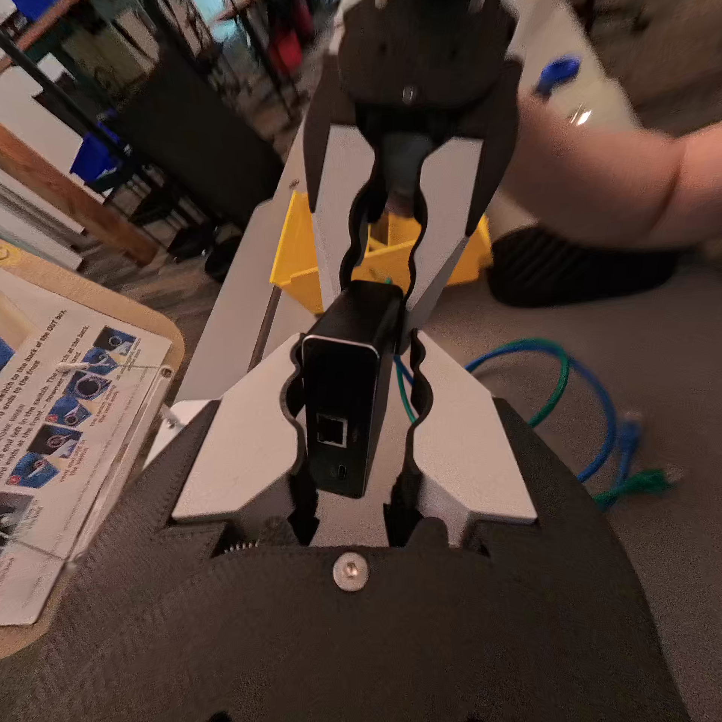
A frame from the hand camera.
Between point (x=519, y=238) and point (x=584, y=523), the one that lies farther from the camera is point (x=519, y=238).
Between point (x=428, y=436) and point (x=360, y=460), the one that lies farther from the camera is point (x=360, y=460).
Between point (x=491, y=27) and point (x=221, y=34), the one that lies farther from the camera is point (x=221, y=34).
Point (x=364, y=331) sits 11 centimetres from the camera.
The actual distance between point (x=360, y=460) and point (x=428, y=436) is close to 5 centimetres.
